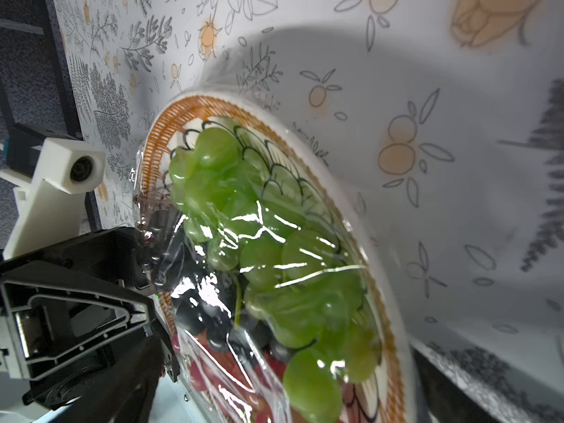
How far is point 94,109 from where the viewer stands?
343 mm

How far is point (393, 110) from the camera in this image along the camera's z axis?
0.090 meters

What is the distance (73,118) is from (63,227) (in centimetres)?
44.9

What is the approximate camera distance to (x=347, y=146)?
0.343 feet

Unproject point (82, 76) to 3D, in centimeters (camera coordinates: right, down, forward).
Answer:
(-31.2, -19.5, 35.1)

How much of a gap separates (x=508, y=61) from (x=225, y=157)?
0.328ft

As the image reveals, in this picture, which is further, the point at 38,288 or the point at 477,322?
the point at 38,288

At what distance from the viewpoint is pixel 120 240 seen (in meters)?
0.211

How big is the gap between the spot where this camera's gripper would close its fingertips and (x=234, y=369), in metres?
0.043

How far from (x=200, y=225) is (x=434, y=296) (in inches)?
4.13

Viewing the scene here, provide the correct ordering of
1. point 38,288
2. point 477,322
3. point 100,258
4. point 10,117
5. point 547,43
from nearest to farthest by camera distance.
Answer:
point 547,43 → point 477,322 → point 38,288 → point 100,258 → point 10,117

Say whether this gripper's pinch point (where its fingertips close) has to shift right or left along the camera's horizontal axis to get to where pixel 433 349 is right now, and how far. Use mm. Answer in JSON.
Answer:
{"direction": "right", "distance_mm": 67}

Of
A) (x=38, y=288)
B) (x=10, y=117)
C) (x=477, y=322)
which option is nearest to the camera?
(x=477, y=322)

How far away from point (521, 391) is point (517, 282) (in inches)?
1.47

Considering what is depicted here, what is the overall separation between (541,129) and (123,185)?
397mm

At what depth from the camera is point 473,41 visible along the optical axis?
73mm

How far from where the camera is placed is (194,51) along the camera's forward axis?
158mm

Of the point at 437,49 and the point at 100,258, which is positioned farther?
the point at 100,258

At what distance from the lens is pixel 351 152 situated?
0.342 feet

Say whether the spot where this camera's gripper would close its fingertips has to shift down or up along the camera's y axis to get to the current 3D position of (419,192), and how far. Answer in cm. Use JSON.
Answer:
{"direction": "up", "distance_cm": 5.8}

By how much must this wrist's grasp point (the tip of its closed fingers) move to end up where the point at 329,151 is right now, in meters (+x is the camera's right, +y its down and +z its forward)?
(0.026, -0.077, 0.016)

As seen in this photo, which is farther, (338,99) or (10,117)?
(10,117)

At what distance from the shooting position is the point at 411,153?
9.0 cm

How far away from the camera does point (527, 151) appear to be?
0.071 metres

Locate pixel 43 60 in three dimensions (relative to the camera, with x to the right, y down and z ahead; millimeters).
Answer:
(-459, -270, 429)

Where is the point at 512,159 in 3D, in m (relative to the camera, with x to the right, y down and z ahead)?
(0.068, -0.014, 0.074)

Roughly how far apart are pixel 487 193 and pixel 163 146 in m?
0.176
